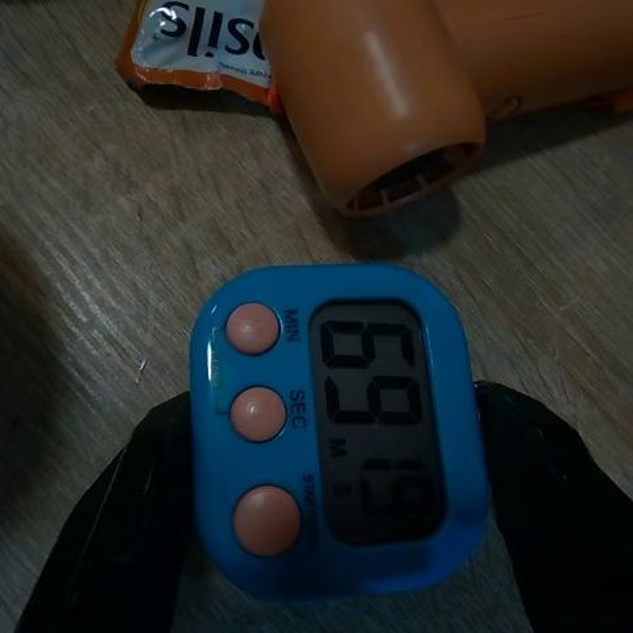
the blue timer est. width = 51 mm
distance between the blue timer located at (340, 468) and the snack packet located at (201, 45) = 115 mm
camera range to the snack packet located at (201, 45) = 142 mm
